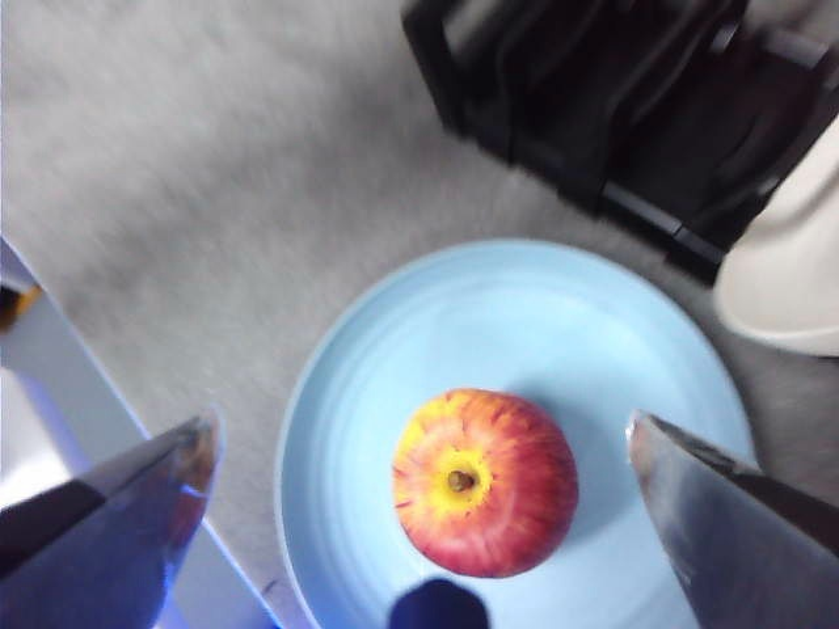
Question: Move the end effector until it points at the apple at [485, 481] — how far in each direction, sideways and vertical?
Answer: That's 0.019 m right and 0.054 m down.

Question: Give the along-axis distance from the fingertip plane to the apple at [485, 481].
Answer: The apple at [485, 481] is 0.051 m ahead.

